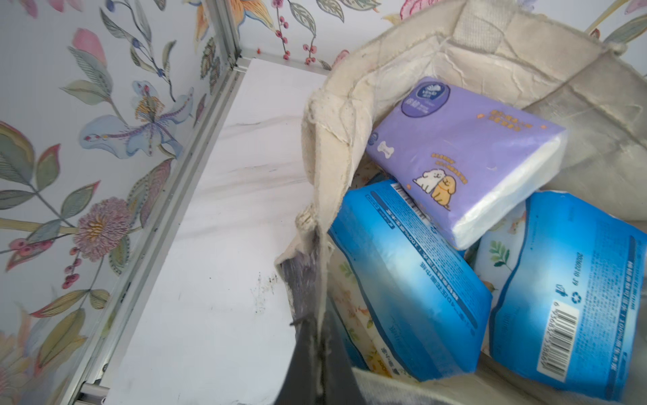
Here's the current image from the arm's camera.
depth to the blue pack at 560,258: 14.9 centimetres.
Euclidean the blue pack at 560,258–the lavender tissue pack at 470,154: 8.7 centimetres.
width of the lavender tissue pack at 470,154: 11.3 centimetres.
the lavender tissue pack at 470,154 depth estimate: 15.1 centimetres.
